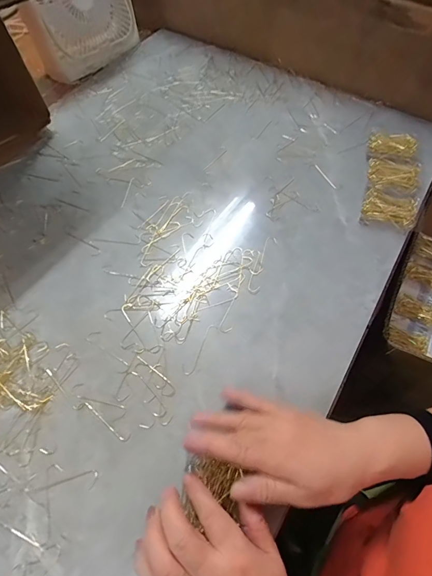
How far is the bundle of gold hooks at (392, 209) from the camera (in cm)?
49.1
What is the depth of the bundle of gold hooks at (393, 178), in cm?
51.7
